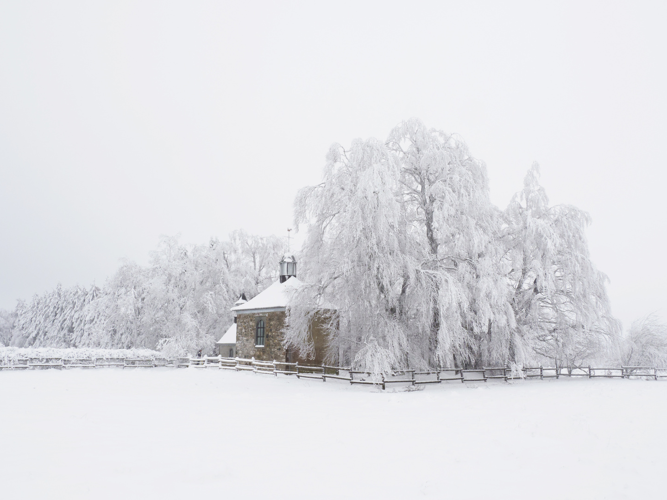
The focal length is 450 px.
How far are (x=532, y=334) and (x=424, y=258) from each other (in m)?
6.97

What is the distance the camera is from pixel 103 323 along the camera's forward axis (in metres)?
39.3

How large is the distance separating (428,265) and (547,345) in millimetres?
8852

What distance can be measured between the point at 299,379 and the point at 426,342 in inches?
263

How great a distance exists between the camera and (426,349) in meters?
20.7

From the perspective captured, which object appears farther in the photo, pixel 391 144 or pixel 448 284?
pixel 391 144

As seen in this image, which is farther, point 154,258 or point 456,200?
point 154,258

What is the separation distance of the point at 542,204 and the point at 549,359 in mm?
8495

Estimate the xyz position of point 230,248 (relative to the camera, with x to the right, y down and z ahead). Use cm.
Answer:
(-1021, -12, 4483)

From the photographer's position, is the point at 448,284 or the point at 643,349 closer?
the point at 448,284

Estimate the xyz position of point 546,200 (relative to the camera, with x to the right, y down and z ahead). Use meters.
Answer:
(11.55, -2.70, 23.79)

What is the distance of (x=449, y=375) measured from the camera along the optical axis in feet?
67.9

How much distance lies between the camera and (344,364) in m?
22.7

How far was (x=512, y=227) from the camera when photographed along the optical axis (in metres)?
23.8

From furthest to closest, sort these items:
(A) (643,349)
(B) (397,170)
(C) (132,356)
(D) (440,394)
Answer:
1. (C) (132,356)
2. (A) (643,349)
3. (B) (397,170)
4. (D) (440,394)

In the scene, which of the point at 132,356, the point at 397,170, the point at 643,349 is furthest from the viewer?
the point at 132,356

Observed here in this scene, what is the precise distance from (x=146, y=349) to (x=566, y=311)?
27.6 metres

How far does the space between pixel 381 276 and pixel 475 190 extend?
6.31 meters

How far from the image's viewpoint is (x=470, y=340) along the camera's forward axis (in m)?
20.6

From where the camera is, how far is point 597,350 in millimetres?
23379

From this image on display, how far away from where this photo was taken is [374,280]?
62.8 feet

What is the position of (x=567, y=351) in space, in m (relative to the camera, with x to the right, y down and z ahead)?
(12.32, 5.34, 23.03)

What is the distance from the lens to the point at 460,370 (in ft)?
68.3
